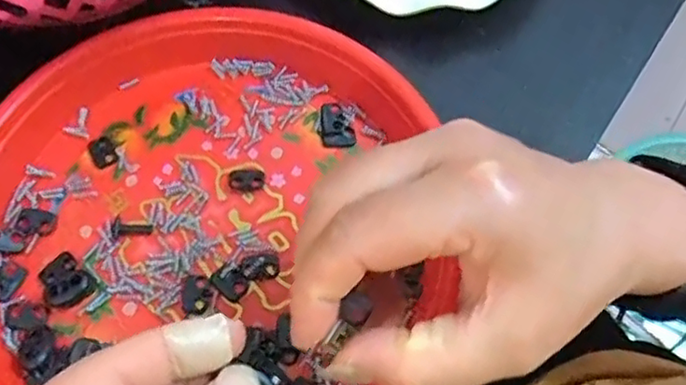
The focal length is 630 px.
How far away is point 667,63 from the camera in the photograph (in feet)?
4.578

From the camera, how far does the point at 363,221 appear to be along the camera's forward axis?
7.33 inches

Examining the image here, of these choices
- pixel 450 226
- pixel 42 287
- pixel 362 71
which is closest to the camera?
pixel 450 226

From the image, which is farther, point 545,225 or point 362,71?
point 362,71

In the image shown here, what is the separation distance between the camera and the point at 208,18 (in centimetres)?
33.3

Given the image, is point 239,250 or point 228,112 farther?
point 228,112

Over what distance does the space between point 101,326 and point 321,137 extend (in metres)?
0.140

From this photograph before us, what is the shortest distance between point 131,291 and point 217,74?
126mm

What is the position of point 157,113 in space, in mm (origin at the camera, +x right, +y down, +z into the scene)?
(-98, -42, 331)

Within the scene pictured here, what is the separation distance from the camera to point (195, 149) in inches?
12.69

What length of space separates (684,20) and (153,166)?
1.309 metres

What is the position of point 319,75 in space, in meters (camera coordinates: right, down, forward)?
(-0.013, -0.063, 0.338)

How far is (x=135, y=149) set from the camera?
1.058 ft

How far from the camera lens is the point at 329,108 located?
329 mm

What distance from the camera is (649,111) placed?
1503 mm

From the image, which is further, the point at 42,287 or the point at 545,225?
the point at 42,287

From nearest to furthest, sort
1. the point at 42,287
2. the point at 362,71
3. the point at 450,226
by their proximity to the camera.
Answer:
the point at 450,226 → the point at 42,287 → the point at 362,71

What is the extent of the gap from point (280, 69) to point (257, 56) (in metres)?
0.015

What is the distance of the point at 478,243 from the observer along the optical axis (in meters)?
0.183

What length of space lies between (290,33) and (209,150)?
0.246ft

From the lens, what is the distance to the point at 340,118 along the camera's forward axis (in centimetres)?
33.0

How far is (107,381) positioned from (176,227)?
14.0cm

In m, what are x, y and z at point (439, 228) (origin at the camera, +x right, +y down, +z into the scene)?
(0.028, 0.010, 0.182)
